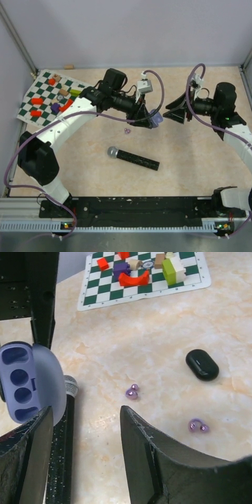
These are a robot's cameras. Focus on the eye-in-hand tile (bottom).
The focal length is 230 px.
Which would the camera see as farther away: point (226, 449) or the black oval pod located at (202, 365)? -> The black oval pod located at (202, 365).
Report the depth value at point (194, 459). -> 7.1 cm.
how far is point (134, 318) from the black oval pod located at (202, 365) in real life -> 21.1 cm.
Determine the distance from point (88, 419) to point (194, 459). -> 36.5 cm.
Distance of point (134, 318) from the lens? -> 54.4 cm.
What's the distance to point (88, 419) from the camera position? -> 42.0 cm.
